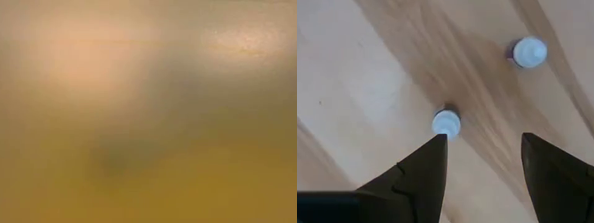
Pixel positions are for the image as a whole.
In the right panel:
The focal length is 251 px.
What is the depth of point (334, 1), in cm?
17.2
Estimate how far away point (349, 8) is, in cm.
17.3
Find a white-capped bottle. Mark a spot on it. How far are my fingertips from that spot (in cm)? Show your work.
Where the fingertips would meet: pixel (487, 146), depth ≈ 11.0 cm
White-capped bottle: pixel (445, 122), depth ≈ 15.6 cm
Ahead = object depth − fingertip depth = 15.6 − 11.0 = 4.6 cm
Right of the fingertips ≈ -2.1 cm
Down from the fingertips ≈ -0.6 cm
Distance = √(ahead² + right² + down²) = √(4.6² + (-2.1)² + (-0.6)²) = 5.1 cm
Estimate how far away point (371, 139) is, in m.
0.190
